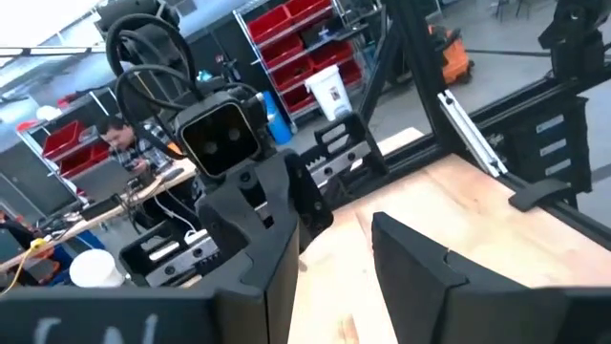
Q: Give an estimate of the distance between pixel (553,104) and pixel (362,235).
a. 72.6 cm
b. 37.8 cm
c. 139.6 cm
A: b
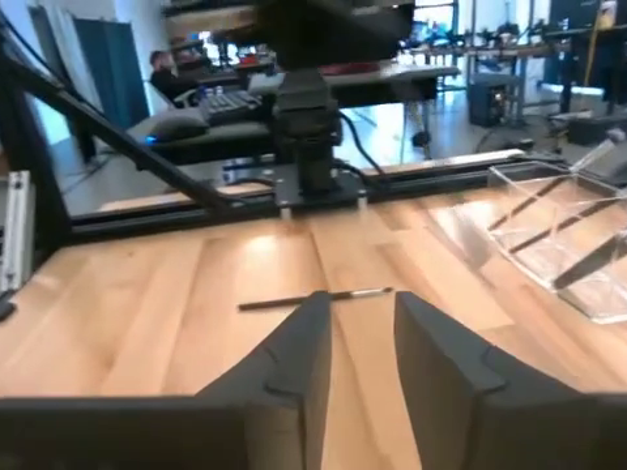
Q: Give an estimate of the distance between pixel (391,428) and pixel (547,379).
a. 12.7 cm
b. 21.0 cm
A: b
